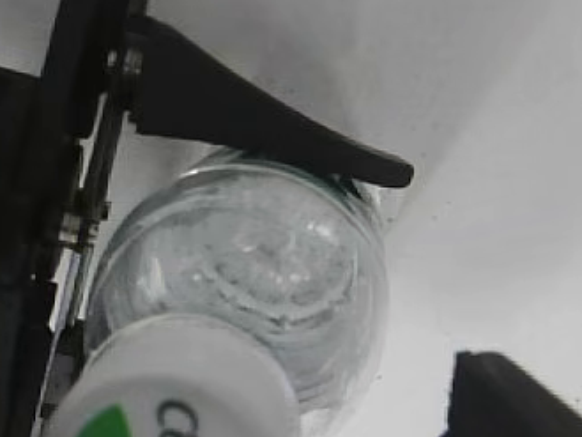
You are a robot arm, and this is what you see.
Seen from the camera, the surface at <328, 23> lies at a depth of 0.266 m.
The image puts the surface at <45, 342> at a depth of 0.210 m.
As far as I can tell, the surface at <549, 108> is 0.266 m from the camera.
